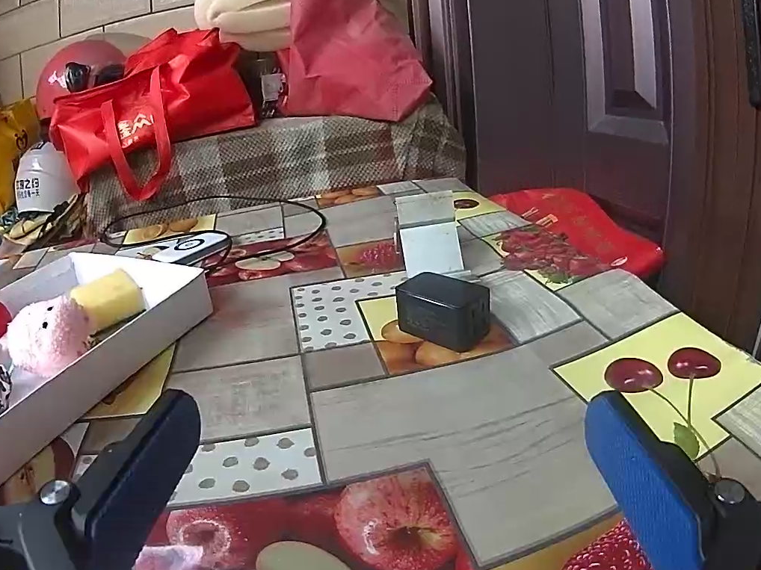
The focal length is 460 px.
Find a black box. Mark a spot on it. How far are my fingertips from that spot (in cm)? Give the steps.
Where the fingertips would meet: at (396, 386), depth ≈ 12.9 cm
Black box: at (445, 311), depth ≈ 31.5 cm
Ahead = object depth - fingertip depth = 31.5 - 12.9 = 18.6 cm
Right of the fingertips ≈ 3.5 cm
Down from the fingertips ≈ -0.1 cm
Total distance = √(ahead² + right² + down²) = √(18.6² + 3.5² + (-0.1)²) = 18.9 cm
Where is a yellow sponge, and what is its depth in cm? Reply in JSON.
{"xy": [113, 296], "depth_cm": 31.7}
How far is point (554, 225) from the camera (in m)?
0.744
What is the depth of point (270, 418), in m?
0.264
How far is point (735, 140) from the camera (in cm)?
33.2
